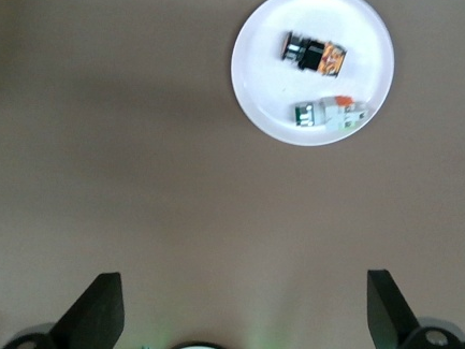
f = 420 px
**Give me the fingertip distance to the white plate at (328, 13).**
14.1 inches

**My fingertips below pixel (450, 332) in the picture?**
no

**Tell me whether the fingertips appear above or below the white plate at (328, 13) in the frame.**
below

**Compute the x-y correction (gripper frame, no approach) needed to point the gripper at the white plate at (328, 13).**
3.0 inches to the right, then 5.9 inches up

